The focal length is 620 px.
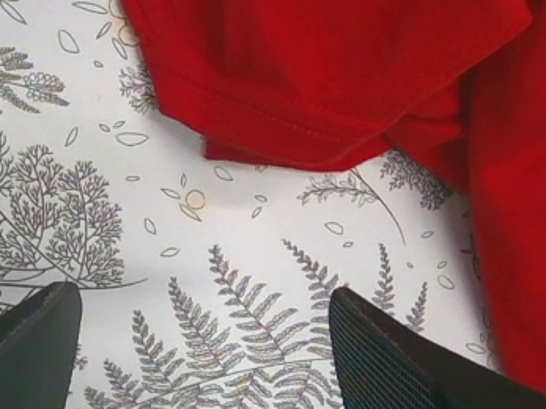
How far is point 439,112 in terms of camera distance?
0.230 meters

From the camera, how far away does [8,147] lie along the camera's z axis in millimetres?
198

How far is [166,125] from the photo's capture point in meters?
0.219

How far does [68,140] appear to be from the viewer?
0.206 metres

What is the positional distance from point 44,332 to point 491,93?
0.173 metres

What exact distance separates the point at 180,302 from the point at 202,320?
0.037ft

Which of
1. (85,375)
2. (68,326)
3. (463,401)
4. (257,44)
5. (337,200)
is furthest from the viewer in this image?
(337,200)

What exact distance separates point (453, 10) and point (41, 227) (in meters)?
0.145

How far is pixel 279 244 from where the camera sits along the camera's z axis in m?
0.240

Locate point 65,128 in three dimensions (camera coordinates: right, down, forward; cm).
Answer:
(-7.1, -2.6, 20.5)

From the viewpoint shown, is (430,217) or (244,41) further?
(430,217)

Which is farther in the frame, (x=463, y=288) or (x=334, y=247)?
(x=463, y=288)

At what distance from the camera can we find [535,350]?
0.885 ft

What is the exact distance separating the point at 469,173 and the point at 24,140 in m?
0.165

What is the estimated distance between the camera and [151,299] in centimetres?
22.2

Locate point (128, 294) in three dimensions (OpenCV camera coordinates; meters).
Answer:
(-0.052, 0.033, 0.218)

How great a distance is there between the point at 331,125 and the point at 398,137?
0.056 metres

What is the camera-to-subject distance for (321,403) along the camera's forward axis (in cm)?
25.3

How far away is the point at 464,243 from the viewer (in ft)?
0.900

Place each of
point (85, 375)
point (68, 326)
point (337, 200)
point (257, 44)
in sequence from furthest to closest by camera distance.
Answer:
point (337, 200) → point (85, 375) → point (257, 44) → point (68, 326)

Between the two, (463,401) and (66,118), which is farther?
(66,118)

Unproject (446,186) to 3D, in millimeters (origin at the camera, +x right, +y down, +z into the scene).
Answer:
(72, -7, 268)
